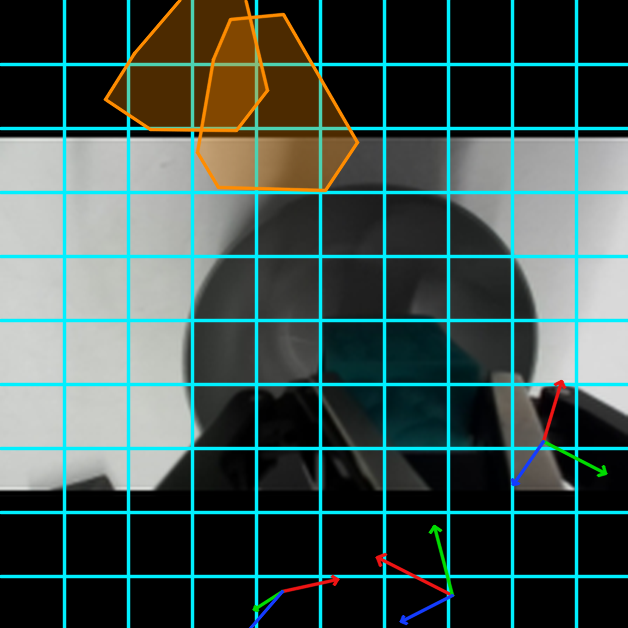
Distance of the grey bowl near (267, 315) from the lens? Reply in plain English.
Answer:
It's 21.3cm away.
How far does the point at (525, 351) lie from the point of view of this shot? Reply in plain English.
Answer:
About 17.7cm.
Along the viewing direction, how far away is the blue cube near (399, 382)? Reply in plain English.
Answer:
It's roughly 12.0cm from the lens.
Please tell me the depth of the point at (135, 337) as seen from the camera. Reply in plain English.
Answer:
Close to 21.6cm.
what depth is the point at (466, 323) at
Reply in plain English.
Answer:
It's roughly 20.4cm from the lens.
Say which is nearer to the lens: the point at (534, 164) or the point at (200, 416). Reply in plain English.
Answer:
I'd say the point at (200, 416).
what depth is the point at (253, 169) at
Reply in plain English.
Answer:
Around 19.6cm.
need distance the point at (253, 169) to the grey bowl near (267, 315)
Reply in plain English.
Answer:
Close to 8.6cm.
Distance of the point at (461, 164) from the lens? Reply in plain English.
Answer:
The depth is 20.4cm.
